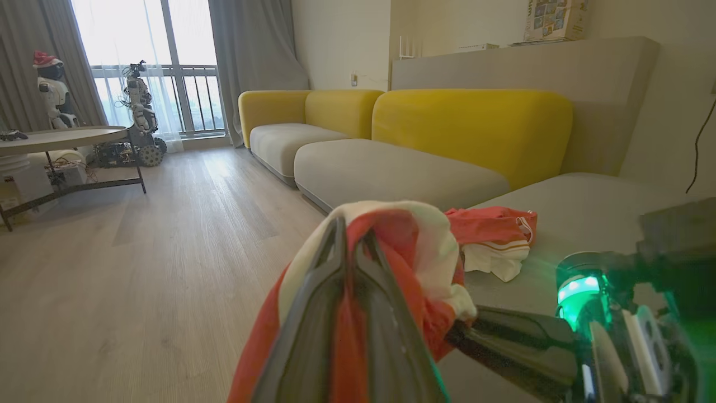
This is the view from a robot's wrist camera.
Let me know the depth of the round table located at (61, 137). 1.552 meters.
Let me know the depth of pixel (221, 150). 3.327 meters.
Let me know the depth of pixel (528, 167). 1.142 meters.
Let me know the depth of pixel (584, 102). 1.148 meters.
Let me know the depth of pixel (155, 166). 2.729 meters.
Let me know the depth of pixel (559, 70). 1.205 meters.
